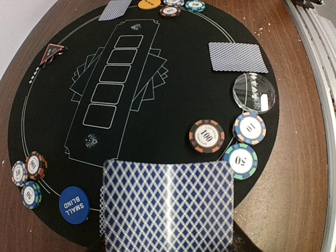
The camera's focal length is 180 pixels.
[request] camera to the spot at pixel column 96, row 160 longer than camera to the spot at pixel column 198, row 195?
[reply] yes
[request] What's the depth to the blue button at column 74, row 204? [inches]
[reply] The blue button at column 74, row 204 lies at roughly 7.2 inches from the camera.
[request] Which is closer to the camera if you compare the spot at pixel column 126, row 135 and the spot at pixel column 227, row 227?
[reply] Between the spot at pixel column 227, row 227 and the spot at pixel column 126, row 135, the nearer to the camera turns out to be the spot at pixel column 227, row 227.
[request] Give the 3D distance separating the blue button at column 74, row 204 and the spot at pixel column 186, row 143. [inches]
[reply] The distance separating the blue button at column 74, row 204 and the spot at pixel column 186, row 143 is roughly 6.3 inches.
